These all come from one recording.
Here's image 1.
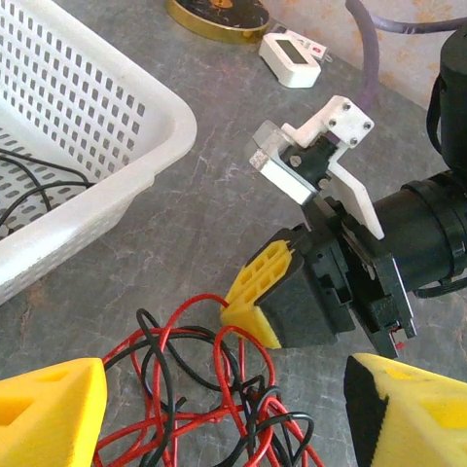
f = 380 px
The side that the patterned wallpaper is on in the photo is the right.
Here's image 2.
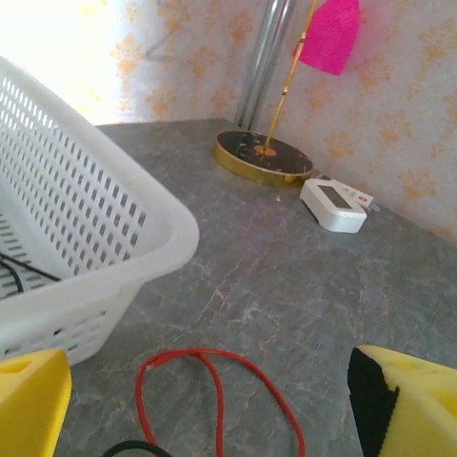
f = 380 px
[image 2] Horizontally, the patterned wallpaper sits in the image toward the right.
